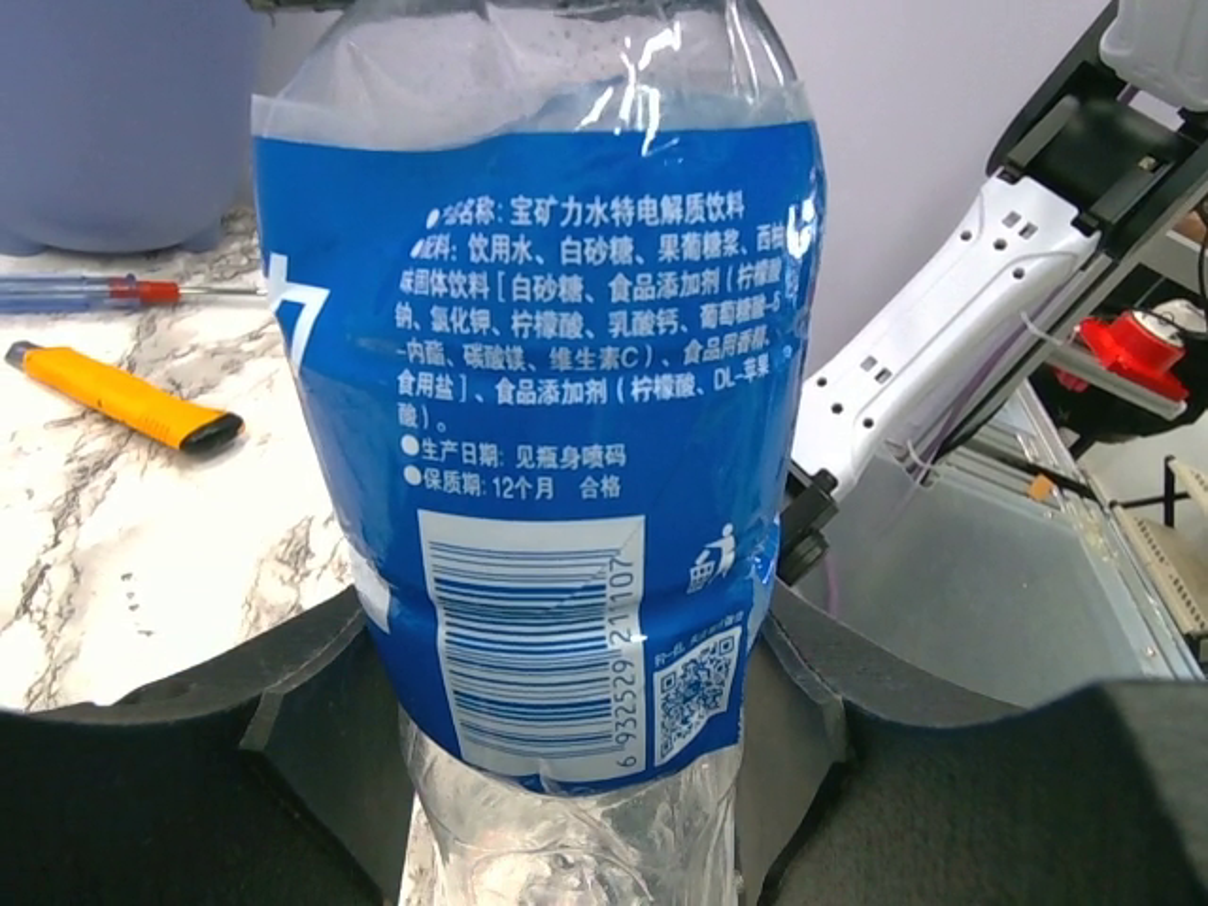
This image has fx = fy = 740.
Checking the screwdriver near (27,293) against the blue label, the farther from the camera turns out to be the screwdriver.
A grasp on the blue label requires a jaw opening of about 5 cm.
